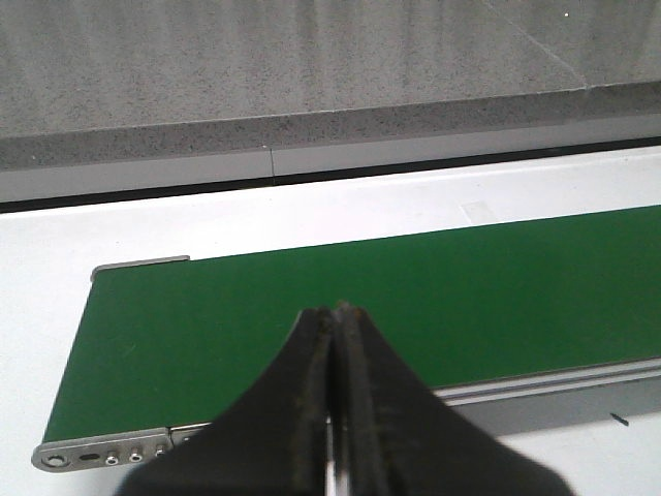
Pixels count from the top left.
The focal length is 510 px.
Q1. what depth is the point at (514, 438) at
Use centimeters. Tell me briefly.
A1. About 37.0 cm.

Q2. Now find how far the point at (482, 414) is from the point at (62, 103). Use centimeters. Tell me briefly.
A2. approx 55.7 cm

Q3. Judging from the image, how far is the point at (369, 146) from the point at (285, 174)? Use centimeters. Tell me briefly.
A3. Around 10.9 cm.

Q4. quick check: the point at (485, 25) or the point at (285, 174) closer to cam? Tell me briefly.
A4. The point at (285, 174) is nearer.

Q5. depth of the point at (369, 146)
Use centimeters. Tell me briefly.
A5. I'd estimate 61.5 cm.

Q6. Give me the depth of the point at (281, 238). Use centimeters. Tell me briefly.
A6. It's roughly 55.1 cm from the lens.

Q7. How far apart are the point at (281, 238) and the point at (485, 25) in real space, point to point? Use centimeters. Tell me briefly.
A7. Around 50.0 cm.

